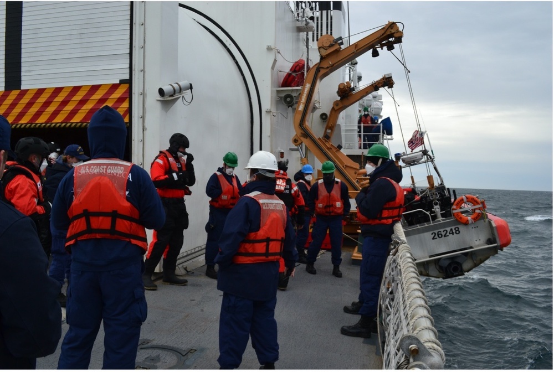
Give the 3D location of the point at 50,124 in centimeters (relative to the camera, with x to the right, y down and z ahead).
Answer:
(-345, -93, 632)

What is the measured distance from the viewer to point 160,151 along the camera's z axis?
5344 mm

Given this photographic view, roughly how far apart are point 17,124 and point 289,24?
6.94 m

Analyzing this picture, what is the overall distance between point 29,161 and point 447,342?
8201 millimetres

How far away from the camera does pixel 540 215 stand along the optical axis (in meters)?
49.2

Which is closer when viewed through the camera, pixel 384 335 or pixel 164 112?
pixel 384 335

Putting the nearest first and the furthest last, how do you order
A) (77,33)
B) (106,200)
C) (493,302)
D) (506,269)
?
(106,200) < (77,33) < (493,302) < (506,269)

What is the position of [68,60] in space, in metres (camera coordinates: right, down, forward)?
(-3.18, -1.93, 6.34)

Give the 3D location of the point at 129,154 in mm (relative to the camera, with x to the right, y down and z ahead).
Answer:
(-2117, -457, 5953)

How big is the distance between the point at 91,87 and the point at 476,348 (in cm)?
858

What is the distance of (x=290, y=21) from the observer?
10.9 m

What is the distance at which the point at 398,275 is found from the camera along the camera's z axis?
10.4 feet

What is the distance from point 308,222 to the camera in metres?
7.86

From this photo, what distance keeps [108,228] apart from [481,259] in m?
6.95

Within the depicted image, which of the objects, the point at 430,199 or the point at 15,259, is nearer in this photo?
the point at 15,259

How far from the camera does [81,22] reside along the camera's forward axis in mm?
6215

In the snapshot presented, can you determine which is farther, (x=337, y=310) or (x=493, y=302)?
(x=493, y=302)

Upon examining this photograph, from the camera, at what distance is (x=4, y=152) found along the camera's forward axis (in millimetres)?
1673

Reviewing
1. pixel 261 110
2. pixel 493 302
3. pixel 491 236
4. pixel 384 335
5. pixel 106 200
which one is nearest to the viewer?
pixel 106 200

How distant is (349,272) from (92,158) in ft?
17.2

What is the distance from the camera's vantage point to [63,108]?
20.7ft

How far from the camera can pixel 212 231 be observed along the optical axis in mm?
5879

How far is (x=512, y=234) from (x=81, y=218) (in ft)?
105
